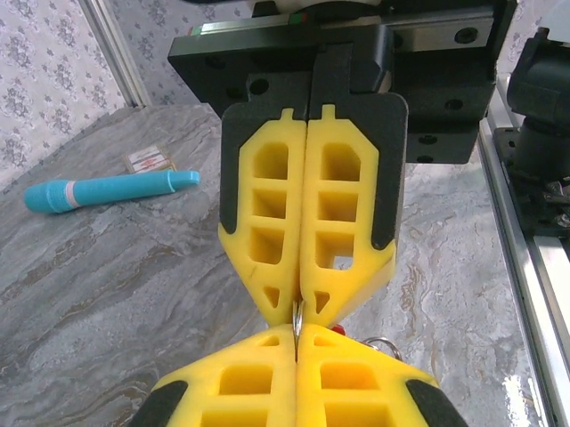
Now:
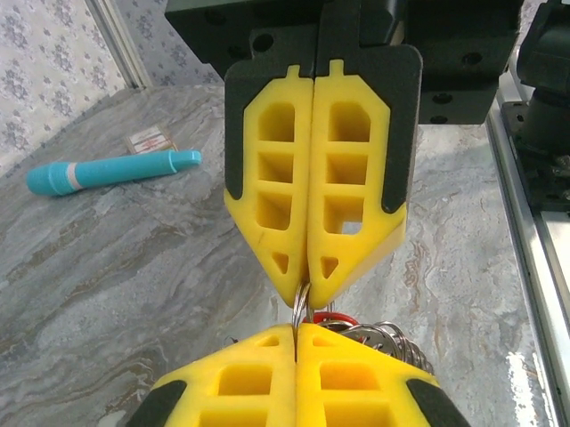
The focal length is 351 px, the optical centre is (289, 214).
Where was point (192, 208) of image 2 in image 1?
[190, 228]
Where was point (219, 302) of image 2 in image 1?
[216, 324]
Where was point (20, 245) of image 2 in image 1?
[15, 264]
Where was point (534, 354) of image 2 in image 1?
[530, 380]
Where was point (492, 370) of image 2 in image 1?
[489, 396]
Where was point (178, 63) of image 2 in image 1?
[178, 83]
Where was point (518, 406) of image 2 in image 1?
out of view
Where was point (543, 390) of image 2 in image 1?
[540, 418]
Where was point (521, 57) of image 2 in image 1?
[511, 87]
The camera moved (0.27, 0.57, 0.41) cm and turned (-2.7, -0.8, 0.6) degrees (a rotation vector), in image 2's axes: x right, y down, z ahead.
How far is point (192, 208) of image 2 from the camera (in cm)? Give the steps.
Match in image 1: (190, 228)
Lens distortion: small
Without the rotation = (190, 228) rotated by (2.7, 0.8, -0.6) degrees = (195, 212)
Parallax in y = 212 - 208 = 4 px, too small to triangulate
Depth ≈ 42.0 cm
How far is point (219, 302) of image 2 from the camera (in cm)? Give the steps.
Match in image 1: (216, 324)
Lens distortion: small
Without the rotation = (216, 324) rotated by (2.7, 0.8, -0.6) degrees = (223, 307)
Parallax in y = 307 - 302 = 5 px, too small to triangulate
Depth ≈ 31.5 cm
